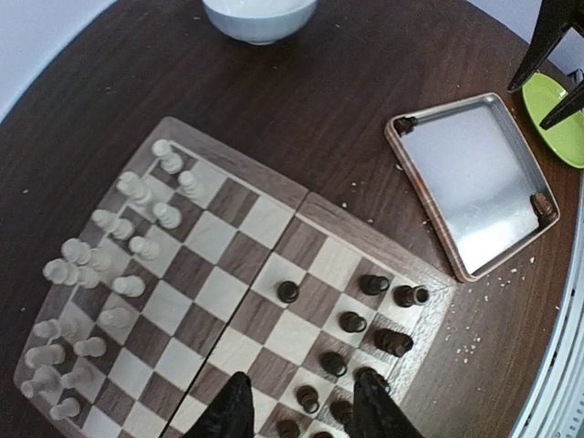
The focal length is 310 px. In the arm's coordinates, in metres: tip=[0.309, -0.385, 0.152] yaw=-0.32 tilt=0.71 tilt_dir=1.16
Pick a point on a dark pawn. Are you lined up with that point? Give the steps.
Dark pawn: at (351, 323)
Where the gripper would land if lowered straight down: (291, 349)
Offset right in the image ≈ 0.039 m
Offset up in the image ≈ 0.019 m
Image right, in the arm's axes = (cos(yaw), sin(yaw)) = (cos(-0.32), sin(-0.32)) = (0.949, -0.315)
Image up, in the arm's axes = (-sin(yaw), cos(yaw)) = (0.315, 0.949)
Move = offset right × image right + offset up × image up = 0.039 × (0.949, -0.315) + 0.019 × (0.315, 0.949) = (0.043, 0.006) m
Goal = tip + move = (0.309, -0.385) + (0.043, 0.006) = (0.352, -0.379) m
Distance to move = √(0.043² + 0.006²) = 0.043 m
Lined up (within 0.02 m)? 0.043 ≥ 0.02, so no
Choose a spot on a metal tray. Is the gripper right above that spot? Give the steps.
Metal tray: at (465, 155)
Where the gripper would land if lowered straight down: (291, 349)
Offset right in the image ≈ 0.178 m
Offset up in the image ≈ 0.177 m
Image right, in the arm's axes = (cos(yaw), sin(yaw)) = (cos(-0.32), sin(-0.32)) = (0.949, -0.315)
Image up, in the arm's axes = (-sin(yaw), cos(yaw)) = (0.315, 0.949)
Move = offset right × image right + offset up × image up = 0.178 × (0.949, -0.315) + 0.177 × (0.315, 0.949) = (0.225, 0.112) m
Goal = tip + move = (0.309, -0.385) + (0.225, 0.112) = (0.534, -0.273) m
Distance to move = √(0.225² + 0.112²) = 0.251 m
Lined up (within 0.02 m)? 0.251 ≥ 0.02, so no
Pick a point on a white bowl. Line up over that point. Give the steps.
White bowl: at (254, 22)
Where the gripper would land if lowered straight down: (291, 349)
Offset right in the image ≈ -0.040 m
Offset up in the image ≈ 0.266 m
Image right, in the arm's axes = (cos(yaw), sin(yaw)) = (cos(-0.32), sin(-0.32)) = (0.949, -0.315)
Image up, in the arm's axes = (-sin(yaw), cos(yaw)) = (0.315, 0.949)
Move = offset right × image right + offset up × image up = -0.040 × (0.949, -0.315) + 0.266 × (0.315, 0.949) = (0.046, 0.265) m
Goal = tip + move = (0.309, -0.385) + (0.046, 0.265) = (0.355, -0.120) m
Distance to move = √(0.046² + 0.265²) = 0.269 m
Lined up before moving (within 0.02 m)? 0.269 ≥ 0.02, so no
